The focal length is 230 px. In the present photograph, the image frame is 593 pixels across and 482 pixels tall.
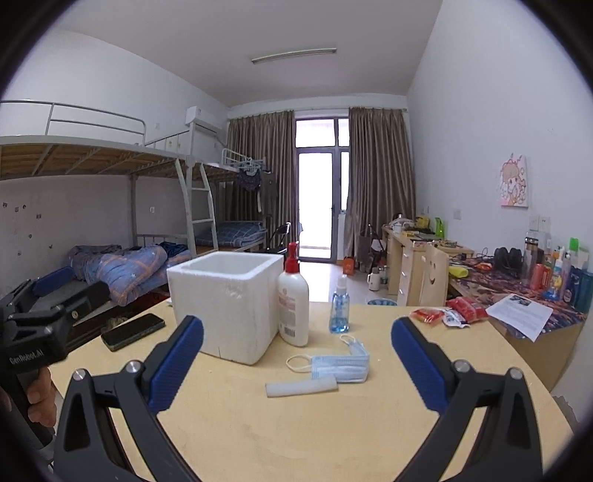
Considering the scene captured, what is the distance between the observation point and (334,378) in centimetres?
28.9

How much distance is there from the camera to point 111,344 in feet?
1.00

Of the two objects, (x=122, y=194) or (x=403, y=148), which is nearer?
(x=122, y=194)

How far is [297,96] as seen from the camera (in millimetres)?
3284

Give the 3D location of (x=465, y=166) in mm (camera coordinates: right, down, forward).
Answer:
(1388, -714, 1396)

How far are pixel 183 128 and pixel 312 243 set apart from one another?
279.7cm

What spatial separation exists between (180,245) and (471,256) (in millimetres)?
2438

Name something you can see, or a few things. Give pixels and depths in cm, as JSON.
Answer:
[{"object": "lotion bottle", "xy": [292, 308], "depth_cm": 38.3}, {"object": "desk", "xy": [296, 438], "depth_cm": 19.9}, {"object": "foam box", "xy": [227, 296], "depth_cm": 31.5}]

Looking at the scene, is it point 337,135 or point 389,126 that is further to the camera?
point 337,135

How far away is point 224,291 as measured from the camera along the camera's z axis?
0.32 meters

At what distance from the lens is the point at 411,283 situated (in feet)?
4.97

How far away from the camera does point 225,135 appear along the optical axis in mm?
3644

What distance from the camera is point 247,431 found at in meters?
0.20

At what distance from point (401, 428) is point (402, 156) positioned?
3633 millimetres

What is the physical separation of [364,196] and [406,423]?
3393 millimetres

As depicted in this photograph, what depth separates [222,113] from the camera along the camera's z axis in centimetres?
345.1

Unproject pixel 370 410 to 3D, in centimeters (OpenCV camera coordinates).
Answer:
(9.6, 20.8, 23.7)

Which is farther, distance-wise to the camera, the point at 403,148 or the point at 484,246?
the point at 403,148
